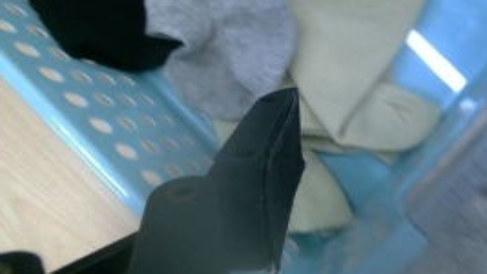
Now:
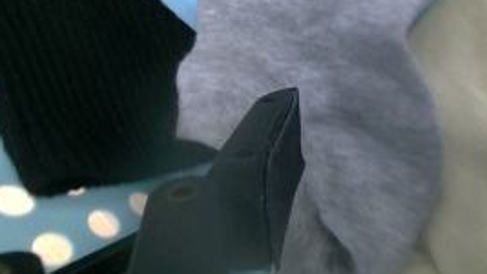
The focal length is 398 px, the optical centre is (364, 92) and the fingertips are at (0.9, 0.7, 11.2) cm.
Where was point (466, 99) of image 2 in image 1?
[317, 7]
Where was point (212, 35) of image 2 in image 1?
out of view
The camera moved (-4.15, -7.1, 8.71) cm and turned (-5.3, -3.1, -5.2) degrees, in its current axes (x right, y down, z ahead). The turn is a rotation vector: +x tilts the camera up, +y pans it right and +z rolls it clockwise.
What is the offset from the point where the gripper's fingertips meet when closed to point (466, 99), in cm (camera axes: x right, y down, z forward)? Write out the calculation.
Same point in image 1: (317, 7)
Lens distortion: small
Without the rotation = (317, 7) rotated by (5.3, 3.1, 5.2) degrees = (348, -35)
Shift in y = -35 - 99 = -134 px
Pixels from centre = -35 - 92 = -127 px
Depth = (focal length * move down - pixels from centre * move ahead) / shift = (398 * (-7.1) - (-127) * 8.71) / (-134) = (-2825.8 - (-1106.17)) / (-134) = -1719.63 / (-134) = 12.8 cm
Right of the camera = (x - centre x) * depth / focal length = (466 - 364) * 12.8 / 398 = 3.3 cm
Down from the camera = (y - centre y) * depth / focal length = (99 - 92) * 12.8 / 398 = 0.2 cm
Offset = (right, down, depth) - fingertips = (3.3, 0.2, 12.8) - (0.9, 0.7, 11.2) = (2.4, -0.5, 1.6) cm
Would closing now pinch that exact spot? no
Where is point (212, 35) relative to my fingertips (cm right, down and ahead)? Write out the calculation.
Same point in image 1: out of view, so can't triangulate
Depth by eye: about 12.3 cm
Right of the camera = (x - centre x) * depth / focal length = (212 - 364) * 12.3 / 398 = -4.7 cm
Down from the camera = (y - centre y) * depth / focal length = (35 - 92) * 12.3 / 398 = -1.8 cm
Offset = (right, down, depth) - fingertips = (-4.7, -1.8, 12.3) - (0.9, 0.7, 11.2) = (-5.6, -2.5, 1.1) cm
Would closing now pinch that exact spot? no
